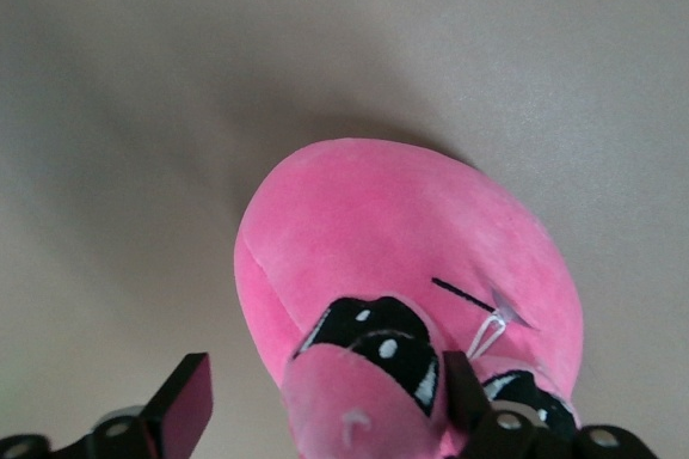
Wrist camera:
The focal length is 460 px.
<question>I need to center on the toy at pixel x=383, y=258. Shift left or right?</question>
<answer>Right.</answer>
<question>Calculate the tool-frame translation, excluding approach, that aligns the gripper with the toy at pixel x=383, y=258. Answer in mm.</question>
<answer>Right: 21 millimetres and up: 35 millimetres.</answer>
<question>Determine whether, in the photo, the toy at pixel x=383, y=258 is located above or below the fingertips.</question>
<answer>Above.</answer>
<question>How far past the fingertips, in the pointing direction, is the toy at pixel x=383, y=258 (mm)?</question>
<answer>17 millimetres.</answer>
